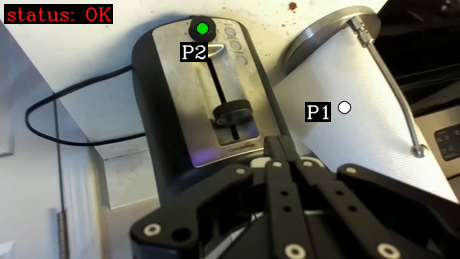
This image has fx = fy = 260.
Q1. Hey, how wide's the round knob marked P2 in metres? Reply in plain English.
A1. My estimate is 0.028 m.

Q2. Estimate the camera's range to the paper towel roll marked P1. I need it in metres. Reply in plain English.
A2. Looks like 0.380 m.

